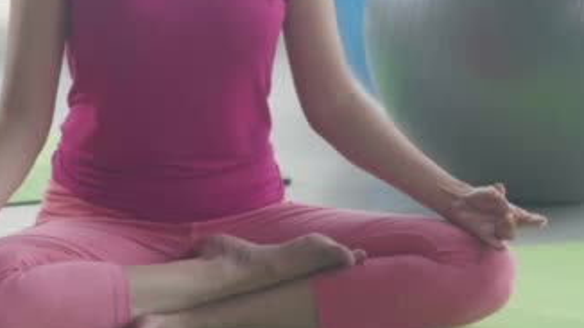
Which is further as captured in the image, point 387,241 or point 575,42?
point 575,42

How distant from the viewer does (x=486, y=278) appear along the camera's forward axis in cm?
234

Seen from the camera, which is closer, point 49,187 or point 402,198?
point 49,187

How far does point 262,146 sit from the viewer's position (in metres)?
2.44

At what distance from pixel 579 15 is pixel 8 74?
1.13 metres

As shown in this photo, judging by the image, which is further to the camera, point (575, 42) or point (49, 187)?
point (575, 42)

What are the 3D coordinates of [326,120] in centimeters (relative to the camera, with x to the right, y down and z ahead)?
(5, -6, 239)

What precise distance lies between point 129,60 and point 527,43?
94 centimetres

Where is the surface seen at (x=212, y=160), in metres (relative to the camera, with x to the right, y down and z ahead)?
(-0.11, 0.00, 2.38)

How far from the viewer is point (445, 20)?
3069mm

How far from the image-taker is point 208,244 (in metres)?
2.35

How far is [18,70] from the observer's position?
7.43 ft

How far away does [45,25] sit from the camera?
227 cm

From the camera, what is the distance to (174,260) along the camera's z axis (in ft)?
7.74

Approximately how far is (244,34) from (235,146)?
0.53 ft

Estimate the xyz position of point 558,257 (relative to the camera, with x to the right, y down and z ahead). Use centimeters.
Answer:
(43, 15, 284)

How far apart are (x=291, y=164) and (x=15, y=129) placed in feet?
4.76

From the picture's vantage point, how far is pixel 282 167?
11.8 ft

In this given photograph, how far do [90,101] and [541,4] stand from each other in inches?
38.0

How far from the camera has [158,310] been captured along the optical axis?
2.30 metres

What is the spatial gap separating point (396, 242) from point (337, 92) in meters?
0.22
